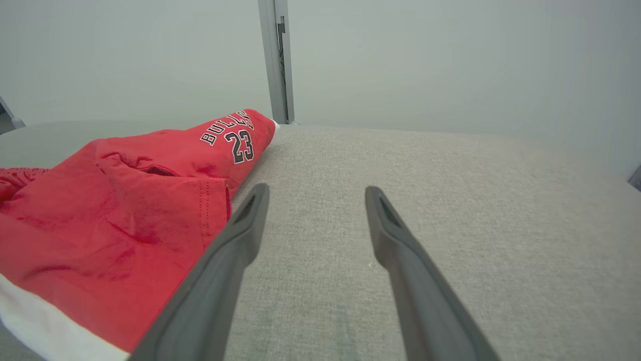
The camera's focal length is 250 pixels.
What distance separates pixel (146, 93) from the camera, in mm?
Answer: 701 mm.
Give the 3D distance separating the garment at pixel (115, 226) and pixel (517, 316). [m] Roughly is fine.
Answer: 0.31 m.
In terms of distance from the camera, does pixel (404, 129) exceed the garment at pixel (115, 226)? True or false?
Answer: True.
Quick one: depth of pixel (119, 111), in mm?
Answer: 749 mm.
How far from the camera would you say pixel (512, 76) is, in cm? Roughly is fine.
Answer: 55 cm.
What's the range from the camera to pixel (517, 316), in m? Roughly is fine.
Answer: 0.15 m.
